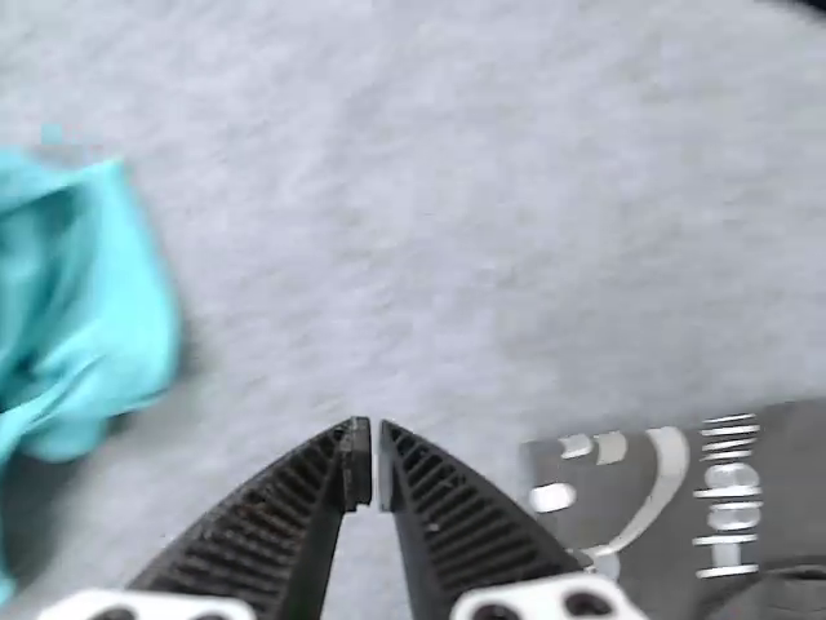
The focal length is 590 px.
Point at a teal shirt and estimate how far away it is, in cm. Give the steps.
Pixel: (71, 310)
Opposite edges: (91, 165), (91, 450)
Span in the image = 450 - 165 = 285 px
Actual span: about 11.1 cm
Depth = focal length * actual span / span in the image = 590 * 11.1 / 285 = 23.0 cm
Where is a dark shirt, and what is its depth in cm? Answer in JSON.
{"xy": [698, 516], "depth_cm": 25.5}
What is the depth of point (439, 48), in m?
0.24
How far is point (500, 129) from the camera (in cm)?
24.4
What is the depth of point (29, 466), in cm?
23.5
